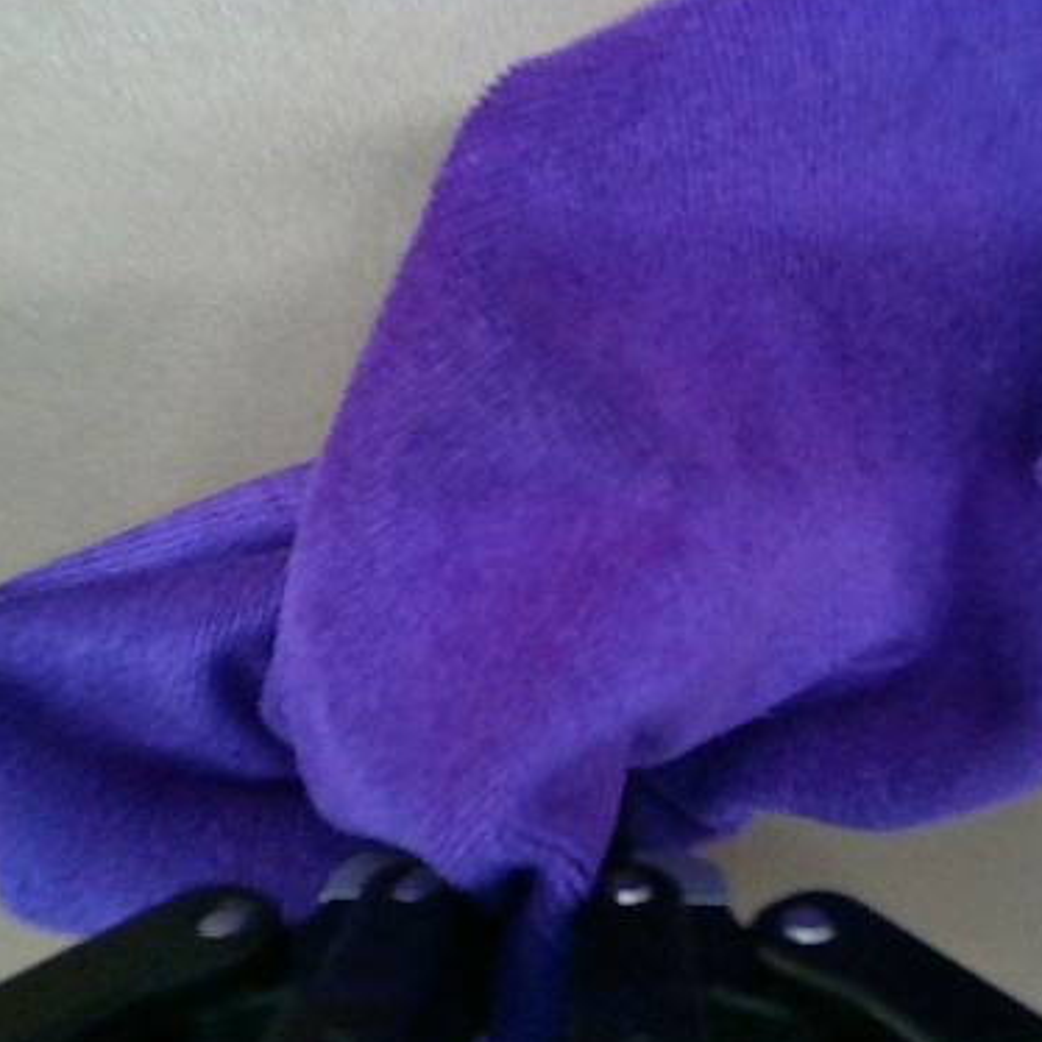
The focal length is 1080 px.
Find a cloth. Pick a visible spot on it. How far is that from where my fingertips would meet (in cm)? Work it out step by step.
Where the fingertips would meet: at (554, 809), depth ≈ 16.4 cm
Cloth: at (672, 527), depth ≈ 13.2 cm
Ahead = object depth - fingertip depth = 13.2 - 16.4 = -3.2 cm
Right of the fingertips ≈ 1.7 cm
Down from the fingertips ≈ -4.6 cm
Straight-line distance = sqrt(ahead^2 + right^2 + down^2) = sqrt((-3.2)^2 + 1.7^2 + (-4.6)^2) = 5.9 cm
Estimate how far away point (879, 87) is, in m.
0.133
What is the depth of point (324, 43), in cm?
14.3
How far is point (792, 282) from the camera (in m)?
0.137
